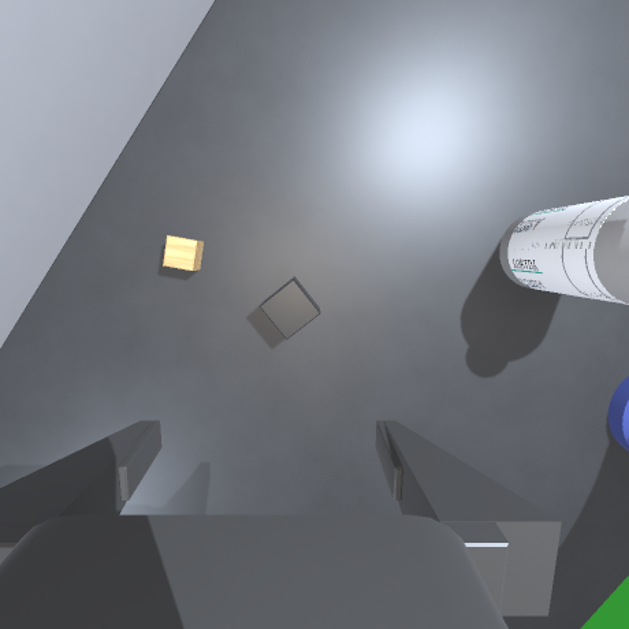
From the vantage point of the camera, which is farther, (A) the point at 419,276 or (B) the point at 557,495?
(B) the point at 557,495

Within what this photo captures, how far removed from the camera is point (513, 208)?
351mm

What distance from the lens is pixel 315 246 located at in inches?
13.89

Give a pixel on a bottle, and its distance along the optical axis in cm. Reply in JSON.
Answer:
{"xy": [605, 250], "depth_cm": 23.3}

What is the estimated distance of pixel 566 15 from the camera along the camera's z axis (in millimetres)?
328

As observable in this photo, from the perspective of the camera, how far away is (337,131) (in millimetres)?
338

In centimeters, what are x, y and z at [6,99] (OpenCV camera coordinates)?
(-45.9, -32.0, 57.8)

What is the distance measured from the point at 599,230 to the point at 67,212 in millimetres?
998

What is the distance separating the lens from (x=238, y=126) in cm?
33.5

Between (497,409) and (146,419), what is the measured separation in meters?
0.324

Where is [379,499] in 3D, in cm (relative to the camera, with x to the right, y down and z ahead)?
(6.1, 17.6, 39.2)

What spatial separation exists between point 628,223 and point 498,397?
20.1 centimetres

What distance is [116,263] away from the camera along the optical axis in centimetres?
35.1

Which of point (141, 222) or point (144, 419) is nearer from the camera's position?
point (141, 222)

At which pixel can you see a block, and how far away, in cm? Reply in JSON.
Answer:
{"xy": [290, 308], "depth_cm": 32.5}

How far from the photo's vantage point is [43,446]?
1.234 feet

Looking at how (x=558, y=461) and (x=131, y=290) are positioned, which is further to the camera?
(x=558, y=461)

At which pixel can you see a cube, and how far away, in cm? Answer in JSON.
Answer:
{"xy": [183, 253], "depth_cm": 32.6}

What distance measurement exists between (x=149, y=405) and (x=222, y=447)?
0.256 feet

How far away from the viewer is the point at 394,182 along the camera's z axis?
34.6cm
